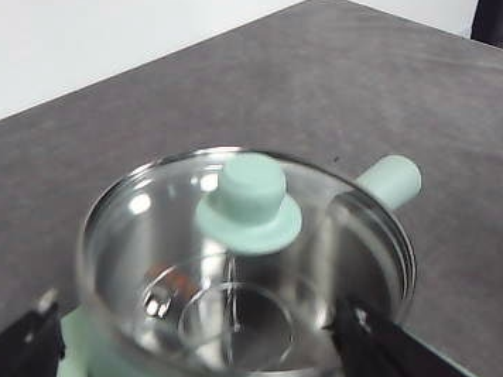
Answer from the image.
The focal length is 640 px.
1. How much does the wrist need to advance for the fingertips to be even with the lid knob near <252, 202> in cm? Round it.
15
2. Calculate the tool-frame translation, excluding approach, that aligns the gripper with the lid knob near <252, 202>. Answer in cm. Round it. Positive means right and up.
2, -4
